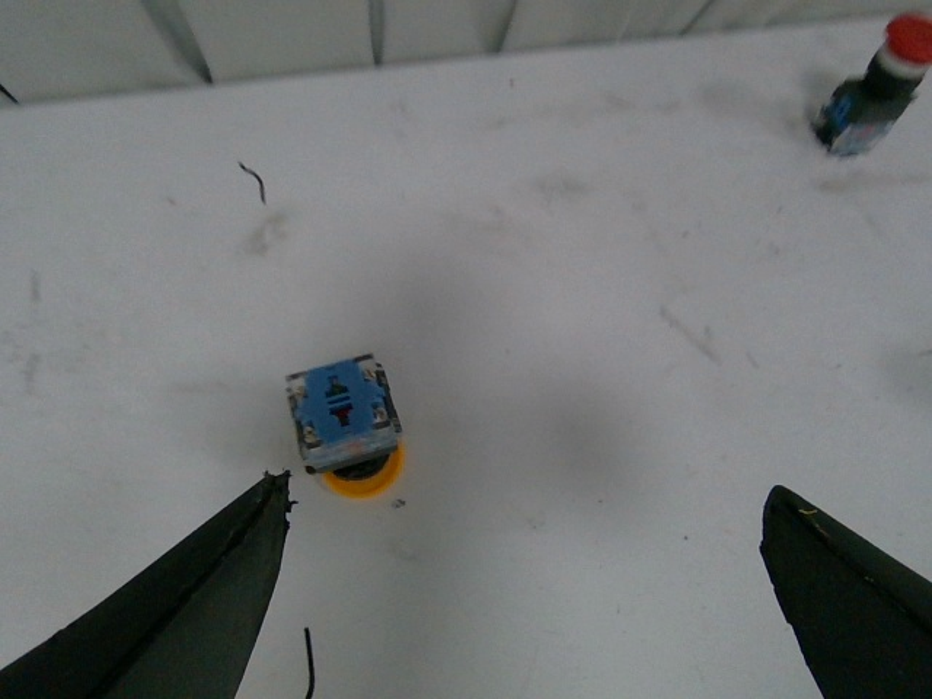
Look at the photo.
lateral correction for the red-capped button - right
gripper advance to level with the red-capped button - 28.9 centimetres
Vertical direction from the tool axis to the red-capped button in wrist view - up
